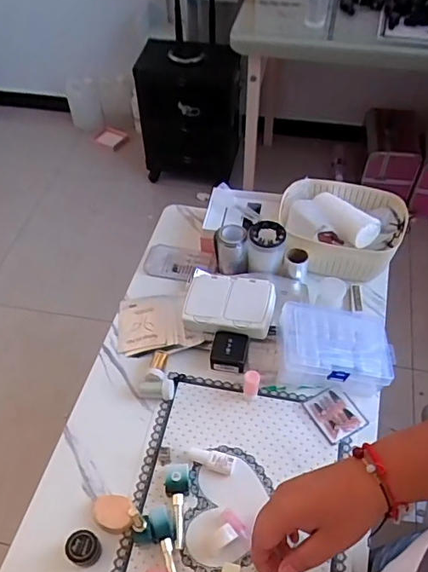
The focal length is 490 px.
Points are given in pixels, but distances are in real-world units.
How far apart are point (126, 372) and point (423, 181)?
61.80 inches

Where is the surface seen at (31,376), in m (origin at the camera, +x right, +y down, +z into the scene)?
(-0.591, 0.295, 1.578)

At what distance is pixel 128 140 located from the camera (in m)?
2.488

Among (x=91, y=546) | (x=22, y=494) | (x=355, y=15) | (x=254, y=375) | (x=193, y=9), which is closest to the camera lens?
(x=91, y=546)

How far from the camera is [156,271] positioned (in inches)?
35.57

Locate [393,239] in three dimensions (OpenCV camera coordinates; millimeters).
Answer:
(307, -76, 861)

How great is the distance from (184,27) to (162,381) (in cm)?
192.2

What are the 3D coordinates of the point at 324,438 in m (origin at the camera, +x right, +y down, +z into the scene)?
(0.159, 0.219, 0.686)

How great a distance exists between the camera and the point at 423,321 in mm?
1777

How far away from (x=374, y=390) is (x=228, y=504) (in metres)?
0.276

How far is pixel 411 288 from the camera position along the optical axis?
1.888 metres

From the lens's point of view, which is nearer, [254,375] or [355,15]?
[254,375]

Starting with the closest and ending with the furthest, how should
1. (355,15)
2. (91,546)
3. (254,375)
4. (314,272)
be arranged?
(91,546)
(254,375)
(314,272)
(355,15)

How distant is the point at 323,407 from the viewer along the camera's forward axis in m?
0.713

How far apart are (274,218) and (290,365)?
1.229 feet

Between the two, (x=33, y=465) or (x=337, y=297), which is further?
(x=33, y=465)

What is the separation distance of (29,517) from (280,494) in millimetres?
374

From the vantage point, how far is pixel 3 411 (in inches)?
59.75

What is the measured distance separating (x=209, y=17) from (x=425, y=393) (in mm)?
1649

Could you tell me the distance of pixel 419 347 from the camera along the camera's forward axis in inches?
67.06

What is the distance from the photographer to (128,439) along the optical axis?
69.2cm

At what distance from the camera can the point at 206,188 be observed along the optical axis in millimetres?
2321

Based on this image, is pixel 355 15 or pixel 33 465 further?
pixel 355 15
